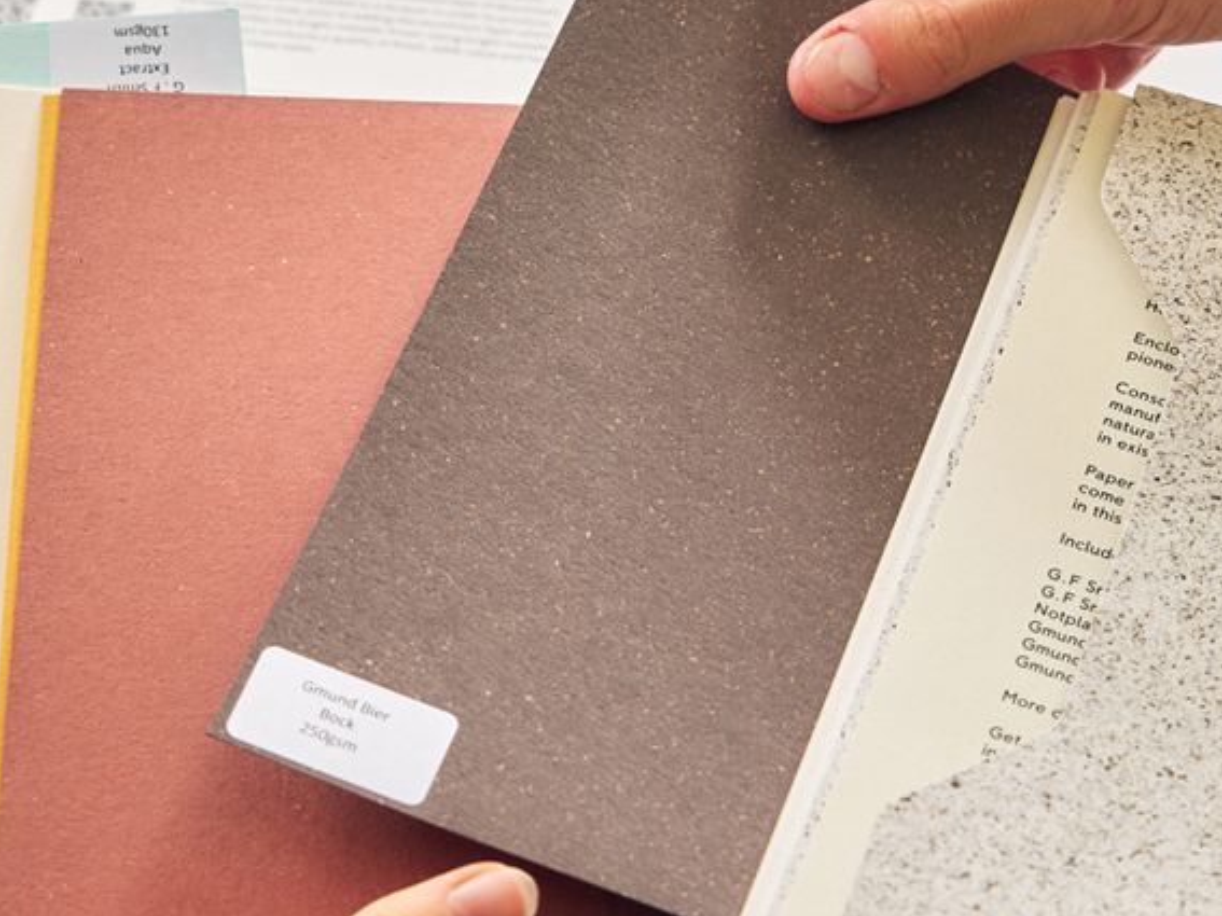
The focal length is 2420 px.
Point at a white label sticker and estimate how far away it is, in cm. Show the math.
Position in the image: (341, 727)
Endpoints: (242, 692), (440, 761)
Span in the image = √((440 − 242)² + (761 − 692)²) = 210 px
Physical span ≈ 3.8 cm
Distance from the camera = focal length × physical span / span in the image = 2420 × 3.8 / 210 = 43.8 cm
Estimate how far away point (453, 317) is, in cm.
45.9
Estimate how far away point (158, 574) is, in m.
0.48
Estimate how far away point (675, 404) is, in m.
0.46
